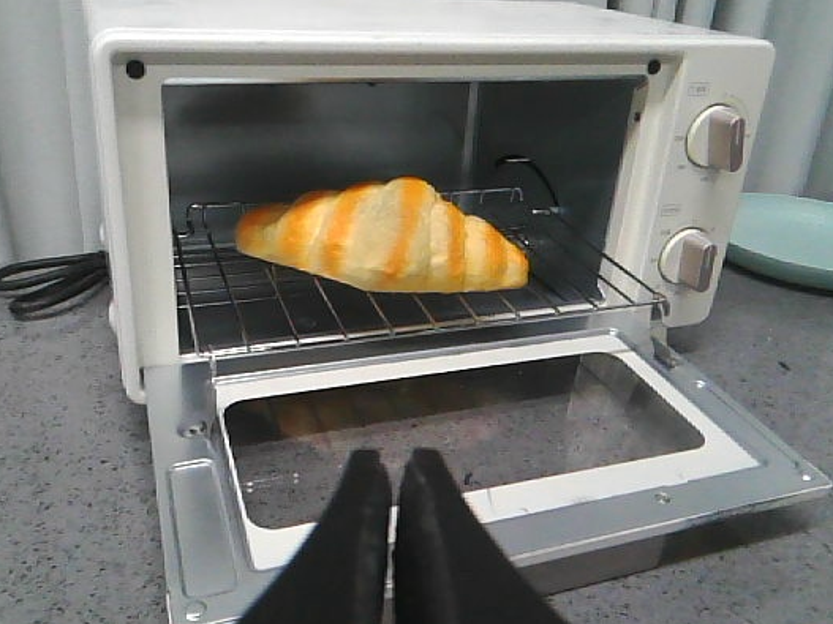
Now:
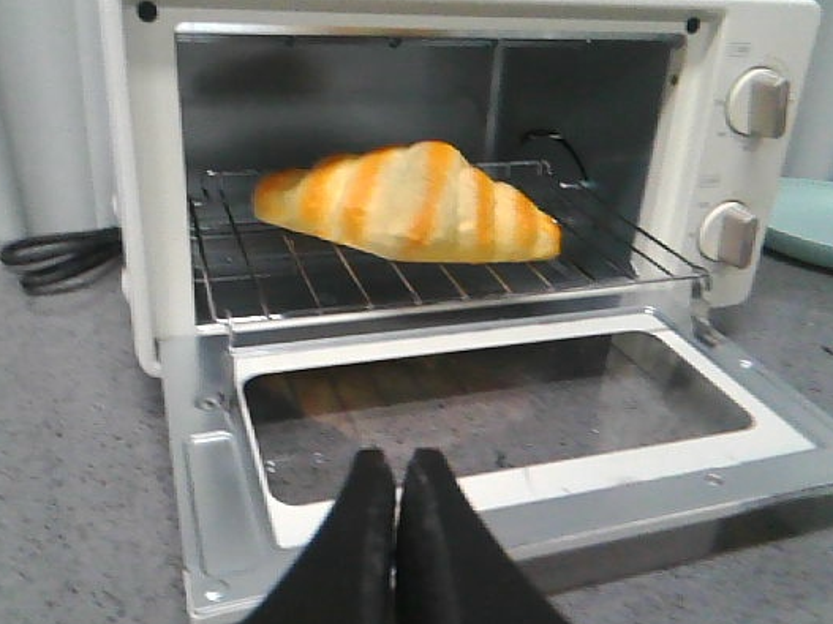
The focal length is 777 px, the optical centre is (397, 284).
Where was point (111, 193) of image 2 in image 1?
[99, 223]
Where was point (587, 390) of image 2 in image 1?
[554, 409]
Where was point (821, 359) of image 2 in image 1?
[776, 374]
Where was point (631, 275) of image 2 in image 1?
[594, 301]
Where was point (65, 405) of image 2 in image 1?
[53, 429]
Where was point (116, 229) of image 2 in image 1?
[103, 254]
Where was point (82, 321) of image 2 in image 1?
[70, 345]
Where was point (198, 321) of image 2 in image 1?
[181, 350]
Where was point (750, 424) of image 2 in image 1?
[700, 442]
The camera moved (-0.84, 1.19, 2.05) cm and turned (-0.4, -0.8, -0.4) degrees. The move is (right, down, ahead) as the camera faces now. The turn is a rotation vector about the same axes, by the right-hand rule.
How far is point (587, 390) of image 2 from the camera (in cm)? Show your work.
Match in image 1: (554, 409)
Lens distortion: small
With the camera's turn undone = (554, 409) rotated by (0.4, 0.8, 0.4) degrees = (564, 405)
Shift in x = 564 − 587 = -23 px
Pixels from centre = 564 − 397 = 167 px
Depth = (focal length × move right − pixels from centre × move ahead) ÷ shift = (777 × (-0.84) − 167 × 2.05) ÷ (-23) = (-652.68 − 342.35) ÷ (-23) = -995.03 ÷ (-23) = 43.3 cm
